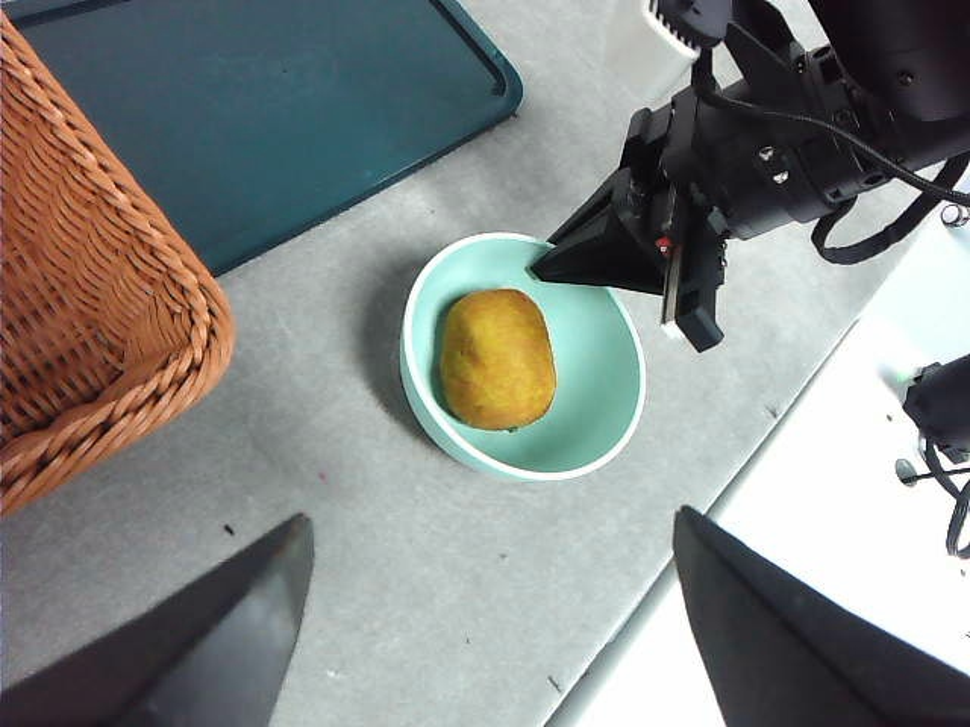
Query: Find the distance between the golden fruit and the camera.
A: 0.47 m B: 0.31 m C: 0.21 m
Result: B
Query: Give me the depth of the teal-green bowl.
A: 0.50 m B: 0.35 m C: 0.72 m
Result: B
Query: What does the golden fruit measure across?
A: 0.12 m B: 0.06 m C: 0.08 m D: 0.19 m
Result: B
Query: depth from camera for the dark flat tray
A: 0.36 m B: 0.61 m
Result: A
